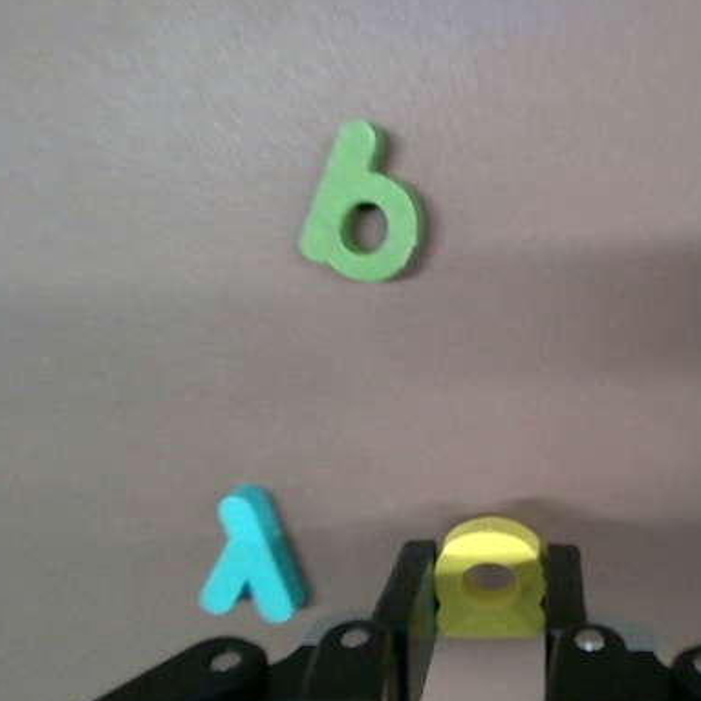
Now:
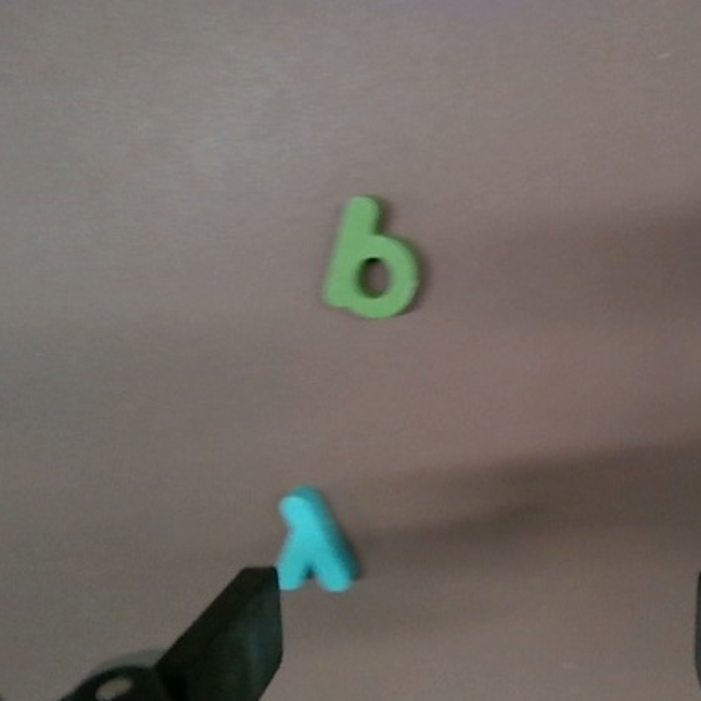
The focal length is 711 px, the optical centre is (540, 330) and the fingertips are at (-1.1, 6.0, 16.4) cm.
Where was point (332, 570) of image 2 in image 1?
[273, 592]
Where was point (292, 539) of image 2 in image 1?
[228, 549]
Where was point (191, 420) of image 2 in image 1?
[120, 387]
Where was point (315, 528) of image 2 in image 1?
[258, 539]
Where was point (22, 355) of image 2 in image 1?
out of view
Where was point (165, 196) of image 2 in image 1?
[118, 102]
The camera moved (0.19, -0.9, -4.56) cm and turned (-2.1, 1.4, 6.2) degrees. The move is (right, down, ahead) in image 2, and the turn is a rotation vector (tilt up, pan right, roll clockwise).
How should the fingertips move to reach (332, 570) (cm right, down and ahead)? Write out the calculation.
Same point in image 1: (273, 592)
Lens distortion: small
Corrected for the turn = (273, 592) rotated by (2.1, -1.4, -6.2) degrees = (285, 593)
Shift in x = 285 - 332 = -47 px
Pixels from centre = 285 - 540 = -255 px
Depth = (focal length * move right - pixels from centre * move ahead) / shift = (711 * 0.19 - (-255) * (-4.56)) / (-47) = (135.09 - 1162.8) / (-47) = -1027.71 / (-47) = 21.9 cm
Right of the camera = (x - centre x) * depth / focal length = (332 - 540) * 21.9 / 711 = -6.4 cm
Down from the camera = (y - centre y) * depth / focal length = (570 - 330) * 21.9 / 711 = 7.4 cm
From the fingertips = (right, down, depth) - fingertips = (-6.4, 7.4, 21.9) - (-1.1, 6.0, 16.4) = (-5.3, 1.4, 5.5) cm
Between the fingers? no
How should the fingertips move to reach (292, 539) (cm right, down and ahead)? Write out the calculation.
Same point in image 1: (228, 549)
Lens distortion: small
Corrected for the turn = (228, 549) rotated by (2.1, -1.4, -6.2) degrees = (235, 556)
Shift in x = 235 - 292 = -57 px
Pixels from centre = 235 - 540 = -305 px
Depth = (focal length * move right - pixels from centre * move ahead) / shift = (711 * 0.19 - (-305) * (-4.56)) / (-57) = (135.09 - 1390.8) / (-57) = -1255.71 / (-57) = 22.0 cm
Right of the camera = (x - centre x) * depth / focal length = (292 - 540) * 22.0 / 711 = -7.7 cm
Down from the camera = (y - centre y) * depth / focal length = (539 - 330) * 22.0 / 711 = 6.5 cm
From the fingertips = (right, down, depth) - fingertips = (-7.7, 6.5, 22.0) - (-1.1, 6.0, 16.4) = (-6.6, 0.5, 5.6) cm
Between the fingers? no
